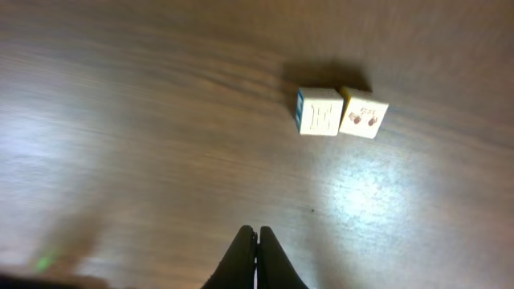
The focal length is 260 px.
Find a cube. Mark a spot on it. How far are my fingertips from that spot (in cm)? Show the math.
Where the fingertips would meet: at (254, 239), depth ≈ 9.5 cm
Cube: at (320, 101), depth ≈ 19.9 cm
Forward = object depth - fingertip depth = 19.9 - 9.5 = 10.4 cm
Right of the fingertips ≈ 5.0 cm
Down from the fingertips ≈ -6.7 cm
Distance = √(forward² + right² + down²) = √(10.4² + 5.0² + (-6.7)²) = 13.3 cm
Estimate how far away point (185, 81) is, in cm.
22.4
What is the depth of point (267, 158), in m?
0.257
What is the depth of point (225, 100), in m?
0.231
